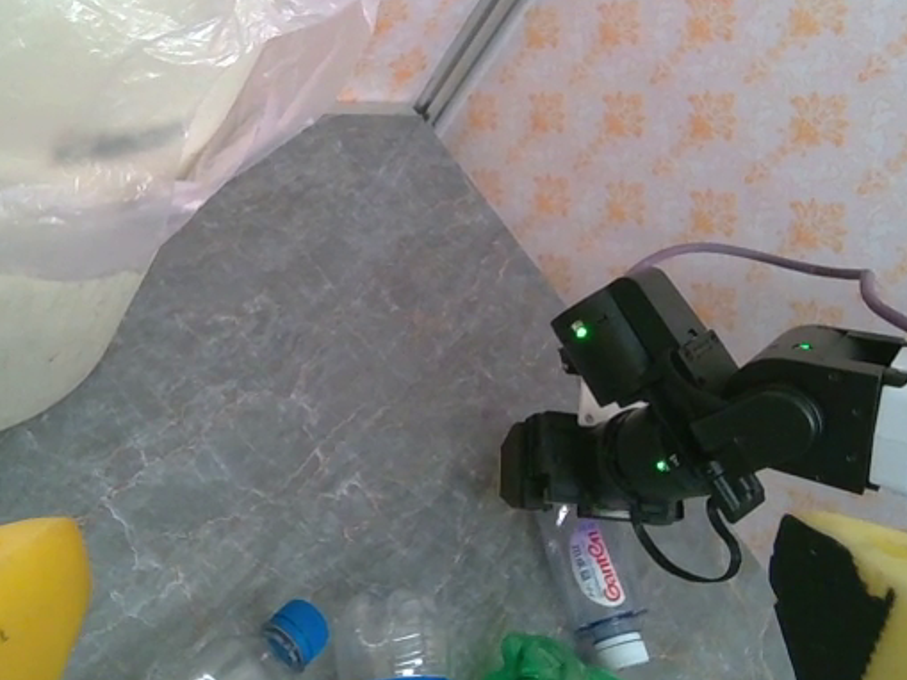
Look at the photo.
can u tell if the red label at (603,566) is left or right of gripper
right
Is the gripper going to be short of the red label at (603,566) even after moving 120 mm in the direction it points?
yes
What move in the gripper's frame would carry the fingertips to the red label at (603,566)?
right 123 mm, down 307 mm, forward 281 mm
